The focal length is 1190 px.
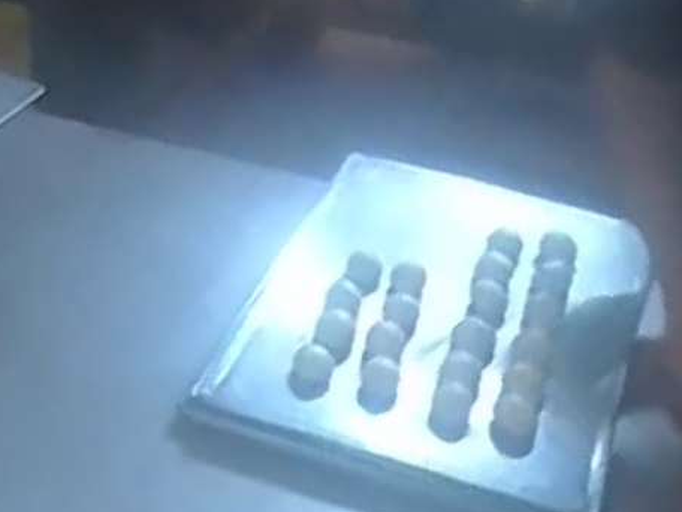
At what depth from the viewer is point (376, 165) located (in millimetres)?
1335

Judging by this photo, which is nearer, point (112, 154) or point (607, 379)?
point (607, 379)

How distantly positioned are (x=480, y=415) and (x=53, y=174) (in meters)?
0.555

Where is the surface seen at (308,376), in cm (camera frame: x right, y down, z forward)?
(-2.8, 10.4, 103.0)

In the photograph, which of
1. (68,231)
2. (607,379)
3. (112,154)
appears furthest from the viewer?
(112,154)

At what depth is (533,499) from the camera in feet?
3.153

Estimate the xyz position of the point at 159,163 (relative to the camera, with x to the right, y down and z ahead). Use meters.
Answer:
(-0.201, -0.102, 1.301)

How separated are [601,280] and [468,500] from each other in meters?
0.316

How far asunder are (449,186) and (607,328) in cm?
25.5

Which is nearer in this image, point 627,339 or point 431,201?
point 627,339

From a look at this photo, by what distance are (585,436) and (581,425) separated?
1.1 centimetres

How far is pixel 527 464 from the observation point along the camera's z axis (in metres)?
0.985

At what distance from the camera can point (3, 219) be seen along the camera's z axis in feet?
4.041

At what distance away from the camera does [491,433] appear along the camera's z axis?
1008mm

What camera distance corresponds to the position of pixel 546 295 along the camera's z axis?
3.801 ft

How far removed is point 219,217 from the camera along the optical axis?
1.218 meters

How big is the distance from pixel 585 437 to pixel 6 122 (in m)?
0.772

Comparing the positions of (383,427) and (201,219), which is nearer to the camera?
(383,427)

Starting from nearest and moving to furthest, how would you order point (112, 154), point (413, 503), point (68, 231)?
1. point (413, 503)
2. point (68, 231)
3. point (112, 154)

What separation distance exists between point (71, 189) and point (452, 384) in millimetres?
478

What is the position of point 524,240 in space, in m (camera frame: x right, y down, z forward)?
(0.184, -0.016, 1.222)

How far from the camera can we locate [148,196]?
49.09 inches

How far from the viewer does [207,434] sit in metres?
0.993
